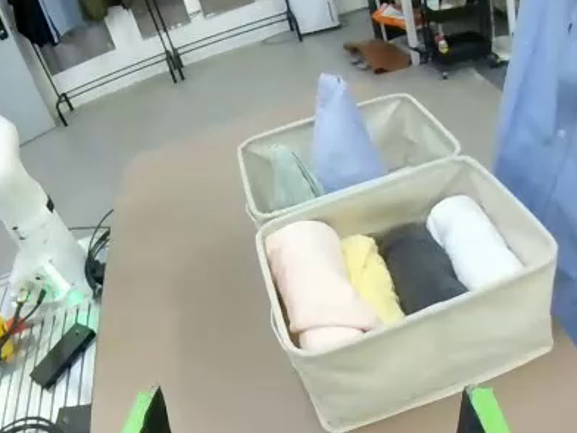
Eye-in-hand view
Less than 190 centimetres from the camera: is that where pixel (x=240, y=226) is?
=> Yep
Work out which of pixel (x=348, y=149) and pixel (x=168, y=124) is closer to the camera.
=> Pixel (x=348, y=149)
Is pixel (x=261, y=56) nearer the camera than pixel (x=476, y=8) is?
=> Nope
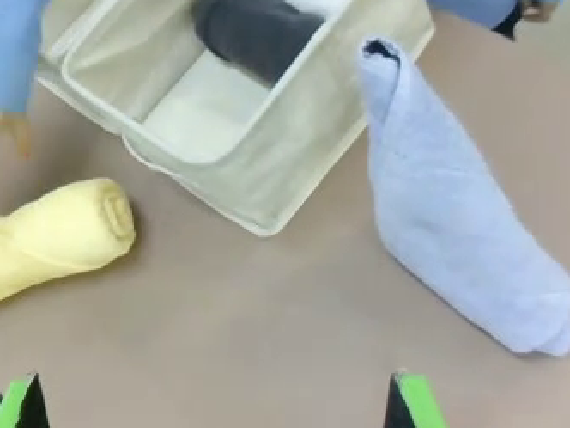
Less than 30 centimetres from the camera: is that where pixel (x=357, y=105) is?
=> Nope
Work out which of pixel (x=563, y=35) and pixel (x=4, y=342) is closer to the camera.
=> Pixel (x=4, y=342)
Is pixel (x=515, y=286) nearer the camera than pixel (x=23, y=18) is?
=> Yep
